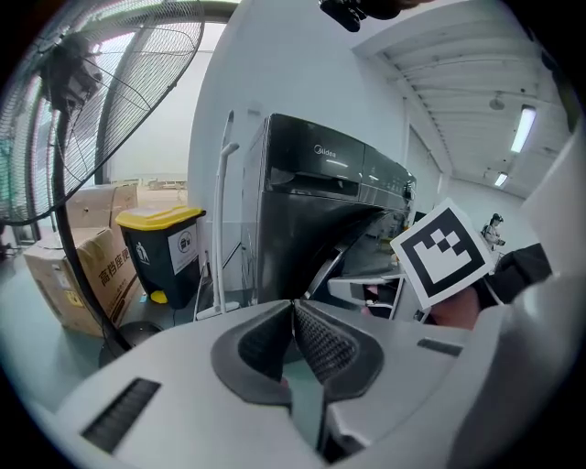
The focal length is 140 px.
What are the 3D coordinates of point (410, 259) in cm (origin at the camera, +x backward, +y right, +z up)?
(-9.3, 9.8, -2.5)

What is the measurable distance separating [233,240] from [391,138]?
2185mm

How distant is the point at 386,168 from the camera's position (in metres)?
0.314

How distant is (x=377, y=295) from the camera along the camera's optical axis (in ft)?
0.426

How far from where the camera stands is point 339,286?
6.92 inches

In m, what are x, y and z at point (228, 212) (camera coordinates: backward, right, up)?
(-0.803, -0.392, 0.112)

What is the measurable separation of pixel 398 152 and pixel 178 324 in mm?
2920

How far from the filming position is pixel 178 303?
0.645 meters

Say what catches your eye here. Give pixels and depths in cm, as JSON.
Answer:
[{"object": "machine", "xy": [311, 221], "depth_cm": 27.5}]

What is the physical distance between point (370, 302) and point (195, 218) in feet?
2.921

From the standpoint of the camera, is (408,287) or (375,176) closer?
(408,287)

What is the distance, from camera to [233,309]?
67.6 centimetres

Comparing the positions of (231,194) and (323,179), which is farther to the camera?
(231,194)

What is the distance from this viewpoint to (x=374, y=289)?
0.132 metres

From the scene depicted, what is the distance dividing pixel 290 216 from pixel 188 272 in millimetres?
837

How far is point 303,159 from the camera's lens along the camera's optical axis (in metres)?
0.231

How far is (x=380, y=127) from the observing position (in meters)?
1.266

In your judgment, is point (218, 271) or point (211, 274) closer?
point (218, 271)
